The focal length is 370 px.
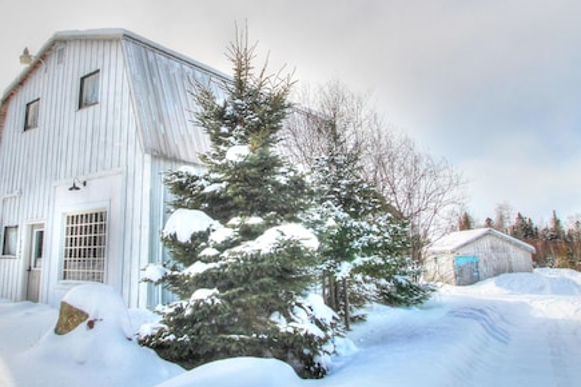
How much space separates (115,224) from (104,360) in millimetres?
3745

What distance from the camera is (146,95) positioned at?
7346mm

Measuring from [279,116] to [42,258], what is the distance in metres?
7.53

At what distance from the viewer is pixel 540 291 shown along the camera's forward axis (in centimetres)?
2002

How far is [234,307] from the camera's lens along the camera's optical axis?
14.2 ft

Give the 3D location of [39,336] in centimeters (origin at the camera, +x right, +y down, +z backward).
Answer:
(-412, 235, -568)

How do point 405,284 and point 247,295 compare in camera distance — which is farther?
point 405,284

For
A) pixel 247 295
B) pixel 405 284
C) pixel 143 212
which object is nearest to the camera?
pixel 247 295

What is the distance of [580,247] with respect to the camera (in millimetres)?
40331

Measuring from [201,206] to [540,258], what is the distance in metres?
48.8

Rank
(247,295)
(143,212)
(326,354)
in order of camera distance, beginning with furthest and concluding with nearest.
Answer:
(143,212)
(326,354)
(247,295)

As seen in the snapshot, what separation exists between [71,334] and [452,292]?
15.4 m

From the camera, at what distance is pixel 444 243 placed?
81.1ft

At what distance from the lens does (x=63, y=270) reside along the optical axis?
8.14m

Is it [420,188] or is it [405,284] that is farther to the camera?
[420,188]

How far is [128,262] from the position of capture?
6.96 metres

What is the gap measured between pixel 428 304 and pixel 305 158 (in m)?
5.66

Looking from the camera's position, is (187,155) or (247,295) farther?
(187,155)

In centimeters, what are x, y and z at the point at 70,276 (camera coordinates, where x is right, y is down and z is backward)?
(-512, 193, -802)

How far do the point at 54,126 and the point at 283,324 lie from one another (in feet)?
27.2

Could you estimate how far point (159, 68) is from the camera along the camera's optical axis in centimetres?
806

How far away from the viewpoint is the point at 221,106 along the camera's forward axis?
5495 millimetres

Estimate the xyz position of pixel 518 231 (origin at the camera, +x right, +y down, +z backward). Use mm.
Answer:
(28454, 4473, -51683)
